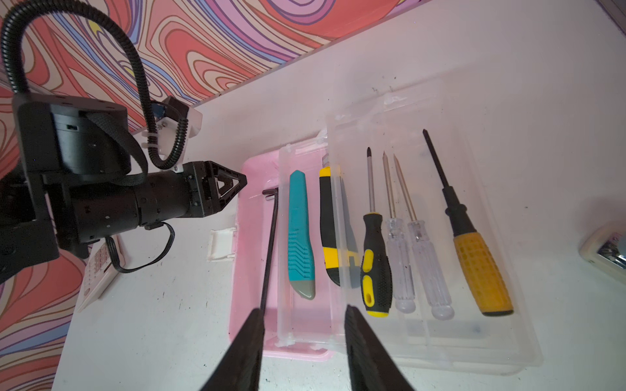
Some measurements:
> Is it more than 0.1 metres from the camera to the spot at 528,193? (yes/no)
Yes.
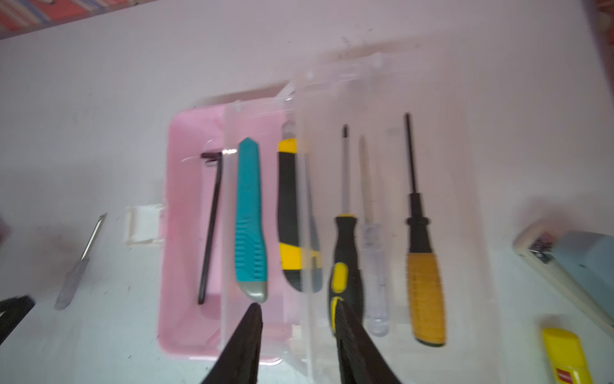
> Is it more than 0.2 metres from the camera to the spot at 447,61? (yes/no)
Yes.
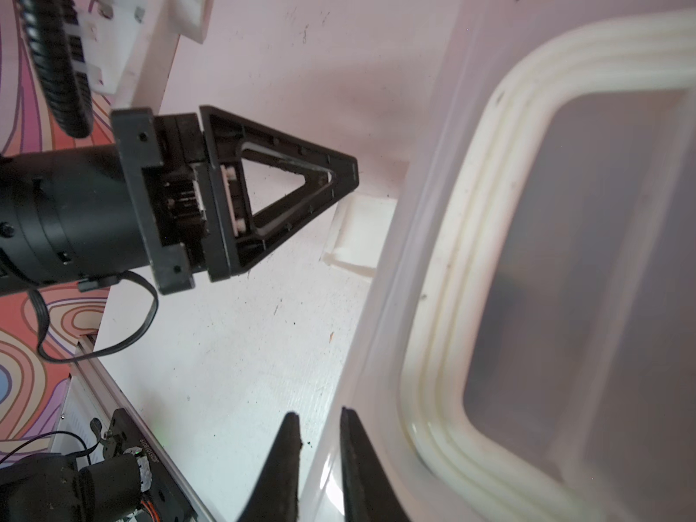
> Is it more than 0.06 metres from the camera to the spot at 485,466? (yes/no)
Yes.
